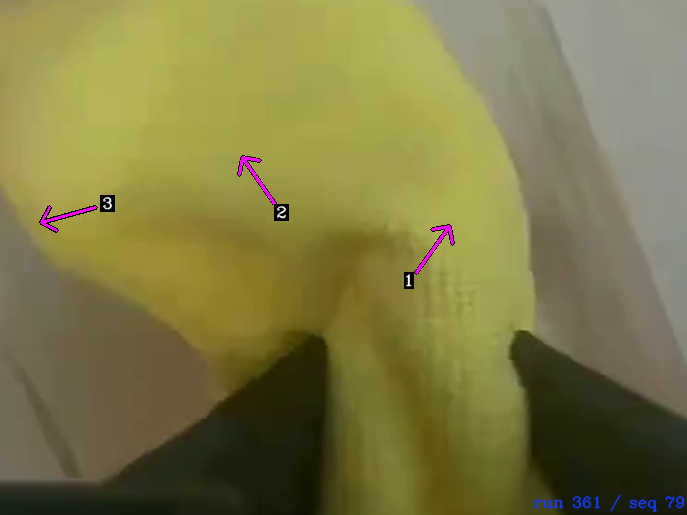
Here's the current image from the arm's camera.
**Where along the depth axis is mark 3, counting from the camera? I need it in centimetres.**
approx. 11.1 centimetres

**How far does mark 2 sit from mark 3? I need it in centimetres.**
approx. 3.9 centimetres

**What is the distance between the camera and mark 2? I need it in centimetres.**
approx. 11.0 centimetres

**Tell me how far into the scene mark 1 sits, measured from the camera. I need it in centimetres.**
approx. 9.5 centimetres

